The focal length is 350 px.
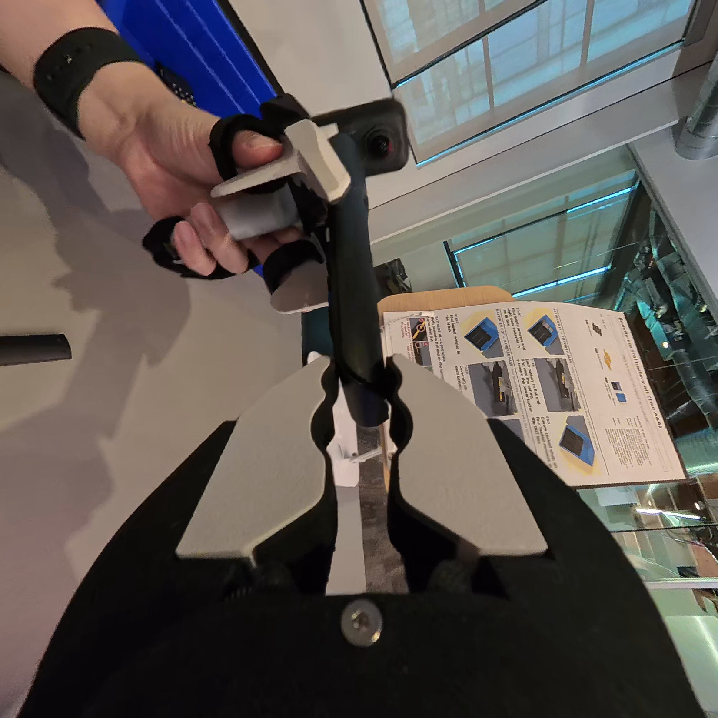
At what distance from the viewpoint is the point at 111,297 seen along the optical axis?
31.6cm

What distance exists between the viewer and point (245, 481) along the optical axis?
0.076 m

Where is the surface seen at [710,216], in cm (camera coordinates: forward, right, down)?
(249.7, 248.8, -99.5)

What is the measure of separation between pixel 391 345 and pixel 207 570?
0.486 m

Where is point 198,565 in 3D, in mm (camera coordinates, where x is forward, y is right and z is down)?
(60, -28, 37)

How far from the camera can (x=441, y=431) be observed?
90 mm

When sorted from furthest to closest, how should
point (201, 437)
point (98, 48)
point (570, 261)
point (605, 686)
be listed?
1. point (570, 261)
2. point (201, 437)
3. point (98, 48)
4. point (605, 686)

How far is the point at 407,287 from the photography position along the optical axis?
442.4 centimetres

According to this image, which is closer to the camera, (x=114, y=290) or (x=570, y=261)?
(x=114, y=290)

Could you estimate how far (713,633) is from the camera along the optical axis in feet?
10.736

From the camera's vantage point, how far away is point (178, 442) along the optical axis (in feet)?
1.102

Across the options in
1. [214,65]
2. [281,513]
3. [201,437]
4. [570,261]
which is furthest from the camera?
[570,261]

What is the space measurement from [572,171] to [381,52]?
1.914 meters

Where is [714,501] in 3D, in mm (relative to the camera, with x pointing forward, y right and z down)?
(2898, 3081, 1253)

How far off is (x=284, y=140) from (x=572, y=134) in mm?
3801

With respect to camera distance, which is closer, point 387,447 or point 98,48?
point 98,48

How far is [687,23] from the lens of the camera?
257.6 centimetres

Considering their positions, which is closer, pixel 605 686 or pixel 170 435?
pixel 605 686

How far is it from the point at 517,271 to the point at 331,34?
368.6 cm

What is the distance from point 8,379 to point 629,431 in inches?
26.90

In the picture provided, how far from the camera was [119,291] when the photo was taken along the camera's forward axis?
12.81 inches

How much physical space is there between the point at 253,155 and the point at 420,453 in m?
0.173

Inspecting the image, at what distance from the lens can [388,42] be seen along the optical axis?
2539 mm
